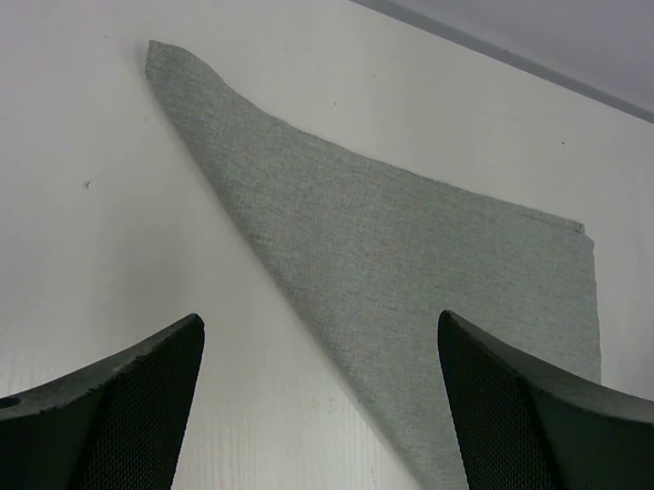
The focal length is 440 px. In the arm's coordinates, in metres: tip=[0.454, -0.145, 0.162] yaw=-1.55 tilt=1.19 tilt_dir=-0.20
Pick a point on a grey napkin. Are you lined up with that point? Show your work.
Grey napkin: pixel (373, 246)
Where the gripper would land if lowered straight down: (212, 350)
Offset right in the picture ≈ 0.123 m
Offset up in the picture ≈ 0.084 m
Picture right, in the arm's axes = (cos(yaw), sin(yaw)) = (cos(-1.55), sin(-1.55)) = (0.021, -1.000)
Picture up, in the arm's axes = (-sin(yaw), cos(yaw)) = (1.000, 0.021)
Move = offset right * picture right + offset up * picture up = 0.123 * (0.021, -1.000) + 0.084 * (1.000, 0.021) = (0.087, -0.121) m
Target = tip + move = (0.454, -0.145) + (0.087, -0.121) = (0.541, -0.266) m
Length of the move = sqrt(0.087^2 + (-0.121)^2) = 0.149 m
Lined up (within 0.02 m)? 0.149 >= 0.02, so no
